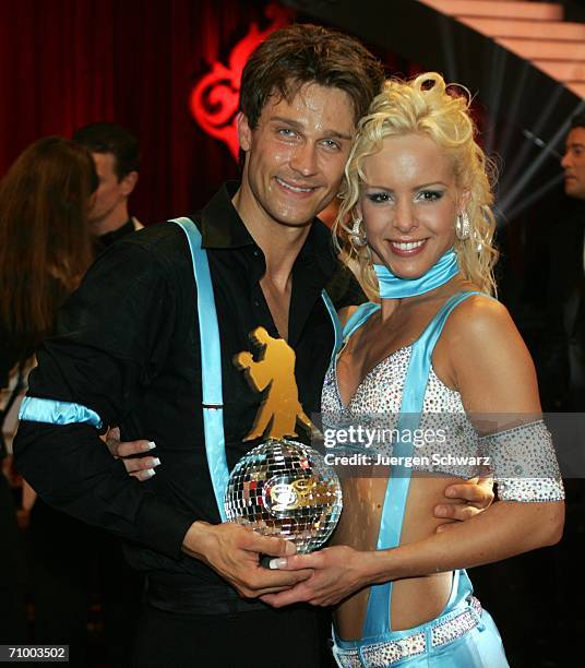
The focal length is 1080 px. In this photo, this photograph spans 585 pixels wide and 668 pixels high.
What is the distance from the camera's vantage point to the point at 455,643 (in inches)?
76.5

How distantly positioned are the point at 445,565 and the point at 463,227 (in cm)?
67

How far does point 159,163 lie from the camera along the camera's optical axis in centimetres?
761

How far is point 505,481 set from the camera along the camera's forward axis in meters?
1.87

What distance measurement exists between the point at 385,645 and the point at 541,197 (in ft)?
16.7

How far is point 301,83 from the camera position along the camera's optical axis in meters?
2.12

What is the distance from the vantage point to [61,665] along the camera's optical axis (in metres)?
3.48

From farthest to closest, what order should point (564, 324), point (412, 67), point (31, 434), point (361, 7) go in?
point (412, 67)
point (361, 7)
point (564, 324)
point (31, 434)

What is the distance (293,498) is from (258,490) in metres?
0.06

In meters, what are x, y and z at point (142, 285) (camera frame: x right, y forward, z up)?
(-0.27, 1.93, 0.09)

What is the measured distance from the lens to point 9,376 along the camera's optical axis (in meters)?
3.09

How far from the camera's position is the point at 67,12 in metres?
7.22

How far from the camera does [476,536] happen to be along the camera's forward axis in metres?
1.85

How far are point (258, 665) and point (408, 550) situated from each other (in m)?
0.38

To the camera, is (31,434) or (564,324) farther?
(564,324)

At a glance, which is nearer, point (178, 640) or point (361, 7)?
point (178, 640)

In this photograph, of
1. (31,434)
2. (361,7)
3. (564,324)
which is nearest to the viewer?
(31,434)

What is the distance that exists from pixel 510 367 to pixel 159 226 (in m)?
0.70

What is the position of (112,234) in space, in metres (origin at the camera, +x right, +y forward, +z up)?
(-0.68, 4.12, 0.38)

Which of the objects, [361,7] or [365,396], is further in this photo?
[361,7]

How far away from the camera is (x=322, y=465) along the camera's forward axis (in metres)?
1.77

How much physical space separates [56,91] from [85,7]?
23.3 inches

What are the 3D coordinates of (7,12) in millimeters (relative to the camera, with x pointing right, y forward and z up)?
(-1880, 7137, 2117)
